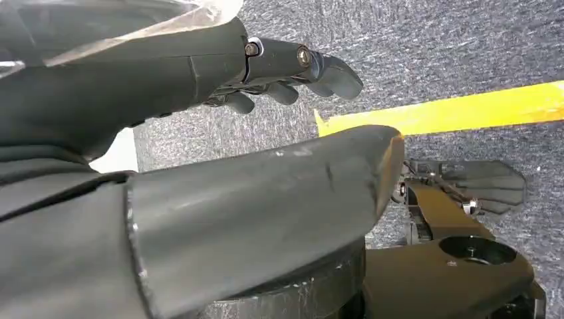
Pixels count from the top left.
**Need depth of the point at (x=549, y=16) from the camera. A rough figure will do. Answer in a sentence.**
Measured from the camera, the point at (x=549, y=16) is 39 centimetres away.

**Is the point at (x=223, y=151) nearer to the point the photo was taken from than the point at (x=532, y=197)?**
no

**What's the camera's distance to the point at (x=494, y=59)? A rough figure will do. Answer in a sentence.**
The z-distance from the camera to the point at (x=494, y=59) is 43 centimetres.

